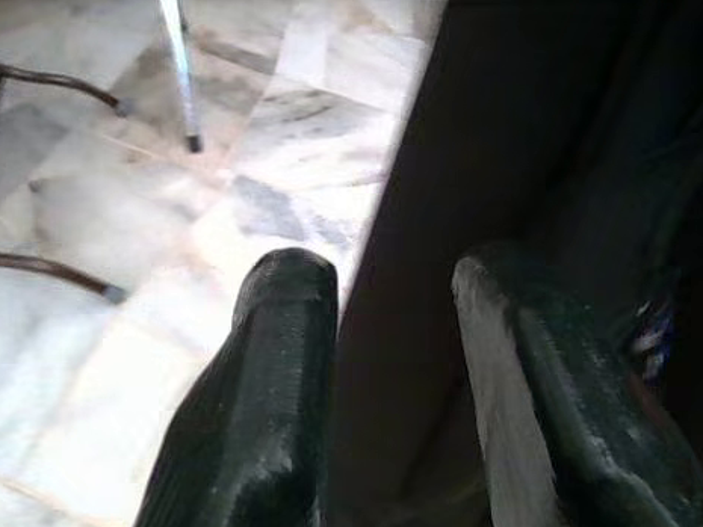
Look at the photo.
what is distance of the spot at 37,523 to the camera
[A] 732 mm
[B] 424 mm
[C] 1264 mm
A
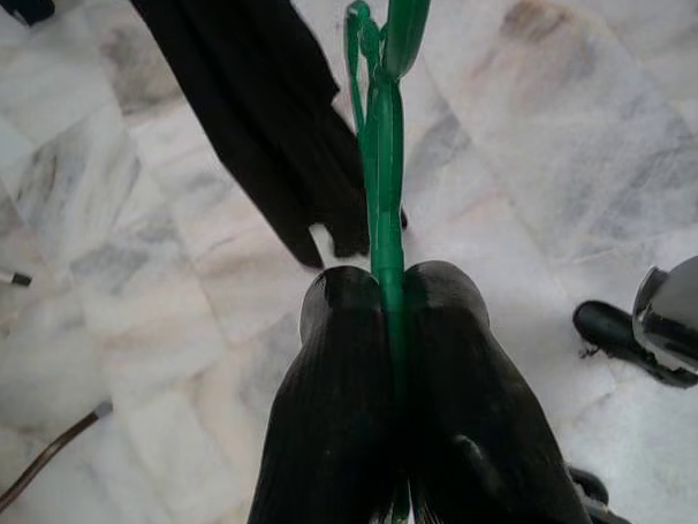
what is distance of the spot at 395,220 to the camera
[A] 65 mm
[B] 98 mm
B
